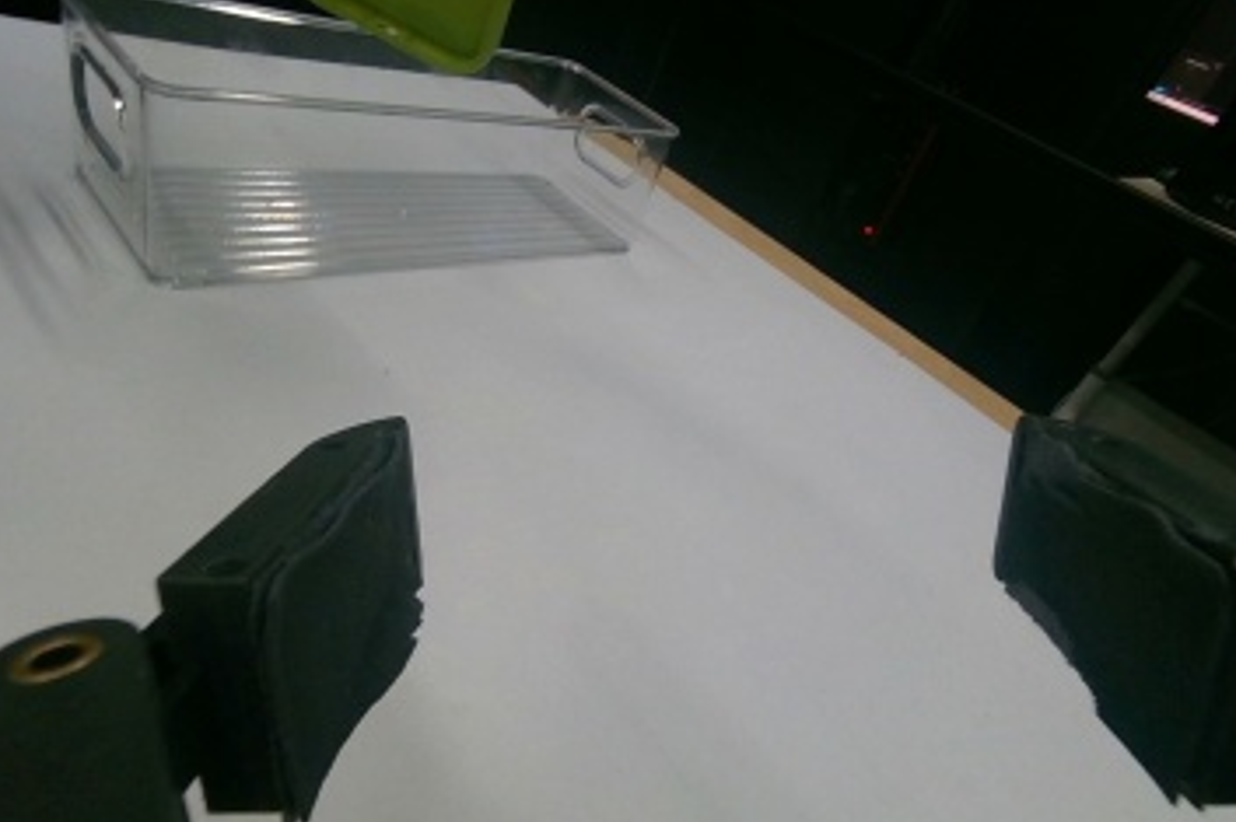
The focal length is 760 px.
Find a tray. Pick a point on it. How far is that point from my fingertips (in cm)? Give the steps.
Where the fingertips would meet: at (703, 453), depth ~ 11.2 cm
Tray: at (292, 155), depth ~ 28.7 cm
Ahead = object depth - fingertip depth = 28.7 - 11.2 = 17.5 cm
Right of the fingertips ~ -14.1 cm
Down from the fingertips ~ -10.3 cm
Straight-line distance = sqrt(ahead**2 + right**2 + down**2) = sqrt(17.5**2 + (-14.1)**2 + (-10.3)**2) = 24.7 cm
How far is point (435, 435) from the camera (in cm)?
26.3
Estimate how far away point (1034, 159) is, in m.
1.026
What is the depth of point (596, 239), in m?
0.435
